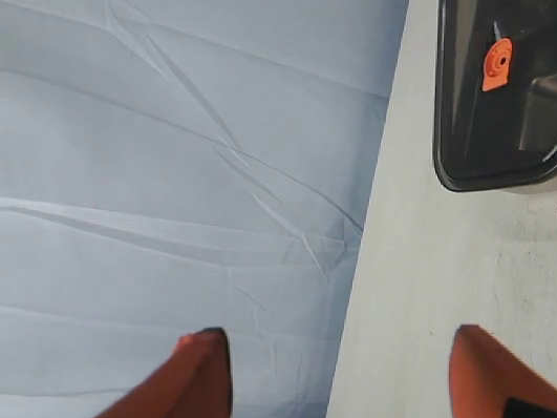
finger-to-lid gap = 0.313 meters
